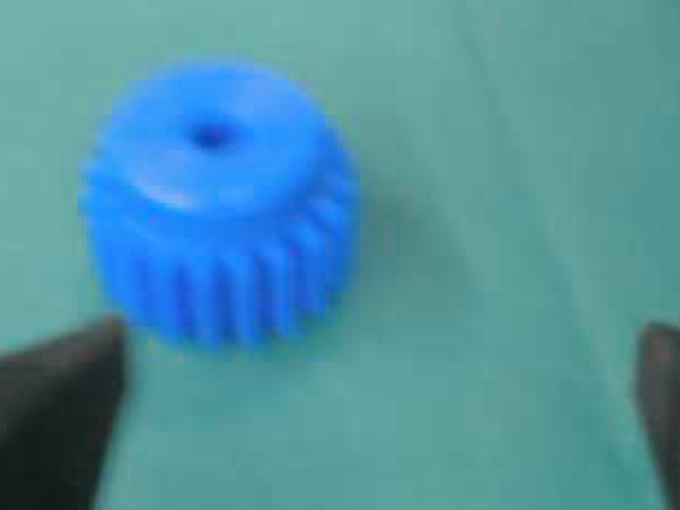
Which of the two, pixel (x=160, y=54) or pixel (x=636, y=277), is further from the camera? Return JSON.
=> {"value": "pixel (x=160, y=54)"}
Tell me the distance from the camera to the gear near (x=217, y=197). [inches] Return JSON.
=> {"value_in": 12.7}
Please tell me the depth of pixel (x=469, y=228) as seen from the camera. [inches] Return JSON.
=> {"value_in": 14.7}
